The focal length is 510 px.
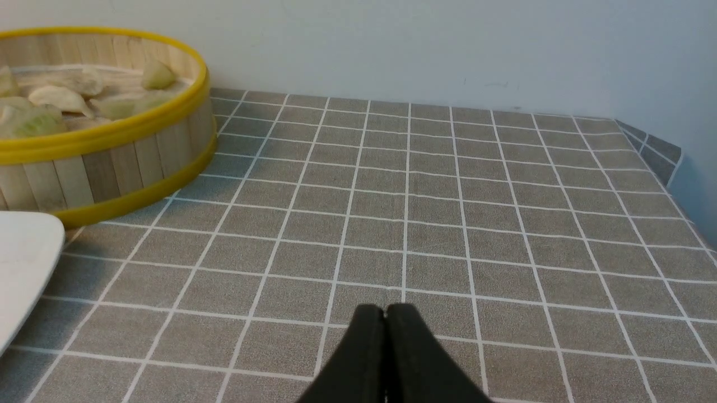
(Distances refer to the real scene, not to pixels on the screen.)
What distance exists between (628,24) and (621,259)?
0.836 feet

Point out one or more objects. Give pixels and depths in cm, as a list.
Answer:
- steamer basket (101, 174): 32.1 cm

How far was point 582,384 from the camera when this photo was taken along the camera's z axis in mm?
253

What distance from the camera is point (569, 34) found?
0.476 m

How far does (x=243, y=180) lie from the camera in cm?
38.7

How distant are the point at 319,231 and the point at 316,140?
0.130 metres

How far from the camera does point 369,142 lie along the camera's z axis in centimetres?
45.0

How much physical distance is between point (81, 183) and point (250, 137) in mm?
155

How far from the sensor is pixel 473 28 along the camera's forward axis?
1.561ft

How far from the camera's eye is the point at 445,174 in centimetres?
41.1

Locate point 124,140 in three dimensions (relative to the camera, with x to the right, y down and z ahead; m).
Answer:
(-0.147, -0.041, 0.320)

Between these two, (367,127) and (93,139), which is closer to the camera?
(93,139)

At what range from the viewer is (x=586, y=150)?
460 millimetres

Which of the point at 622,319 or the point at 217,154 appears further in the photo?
the point at 217,154

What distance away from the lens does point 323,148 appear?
0.435 meters

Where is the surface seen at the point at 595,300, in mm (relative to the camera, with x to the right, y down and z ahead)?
(140, 56, 302)

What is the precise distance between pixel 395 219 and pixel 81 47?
332 mm

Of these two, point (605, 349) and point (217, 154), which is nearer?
point (605, 349)
